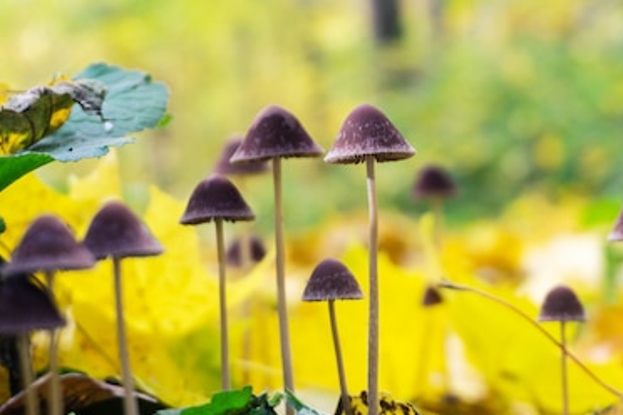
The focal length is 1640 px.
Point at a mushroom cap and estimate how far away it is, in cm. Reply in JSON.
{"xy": [275, 138], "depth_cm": 47.7}
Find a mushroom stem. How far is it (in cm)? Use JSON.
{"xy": [372, 302], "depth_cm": 50.1}
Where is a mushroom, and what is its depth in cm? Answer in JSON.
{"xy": [369, 151], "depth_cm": 47.5}
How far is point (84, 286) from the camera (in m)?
0.63
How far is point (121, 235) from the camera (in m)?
0.41
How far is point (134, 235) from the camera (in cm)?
41.6
